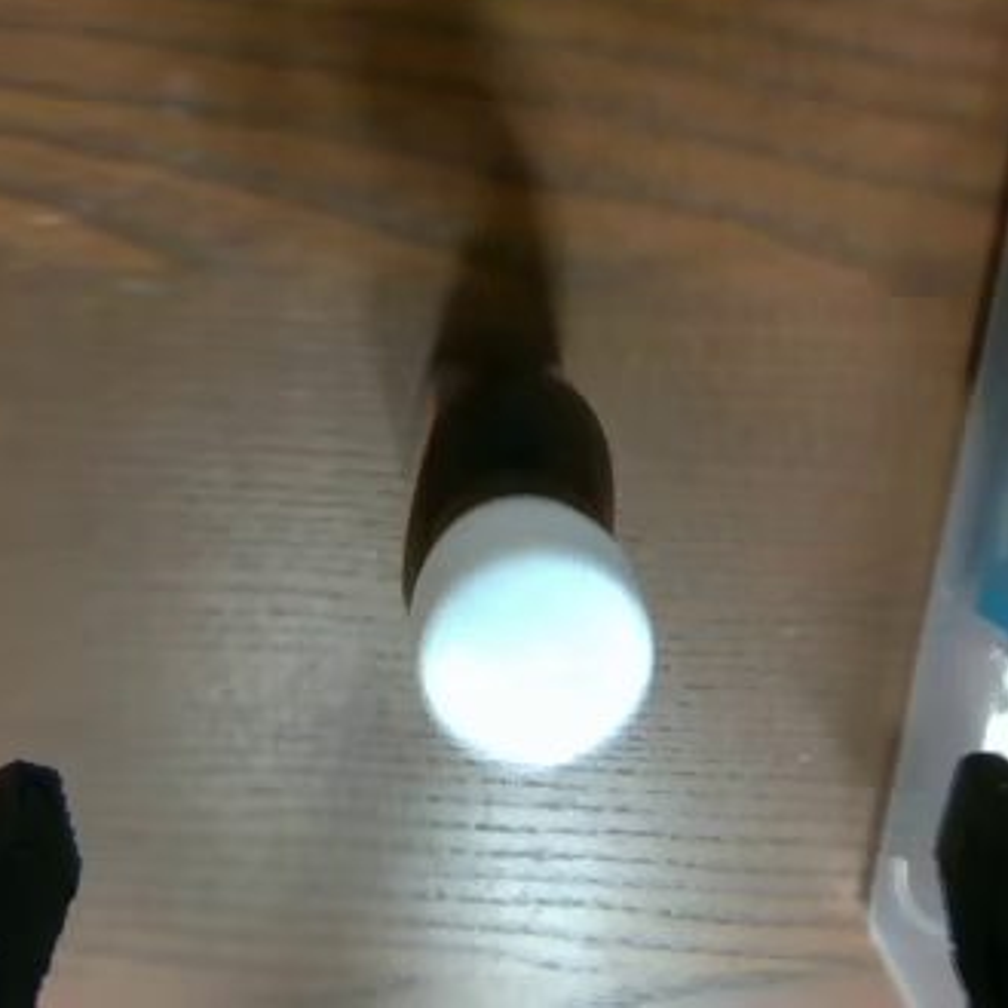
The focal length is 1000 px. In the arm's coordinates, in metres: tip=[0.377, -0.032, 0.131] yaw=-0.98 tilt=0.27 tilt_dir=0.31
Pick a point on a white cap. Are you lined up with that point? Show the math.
White cap: pixel (531, 623)
Spot straight below the gripper: (459, 693)
Offset right in the image ≈ 0.008 m
Offset up in the image ≈ 0.009 m
Image right, in the arm's axes = (cos(yaw), sin(yaw)) = (cos(-0.98), sin(-0.98)) = (0.557, -0.830)
Image up, in the arm's axes = (-sin(yaw), cos(yaw)) = (0.830, 0.557)
Move = offset right · image right + offset up · image up = 0.008 · (0.557, -0.830) + 0.009 · (0.830, 0.557) = (0.012, -0.002) m
Goal = tip + move = (0.377, -0.032) + (0.012, -0.002) = (0.389, -0.034) m
Length of the move = √(0.012² + (-0.002)²) = 0.012 m
Lined up (within 0.02 m)? 0.012 < 0.02, so yes
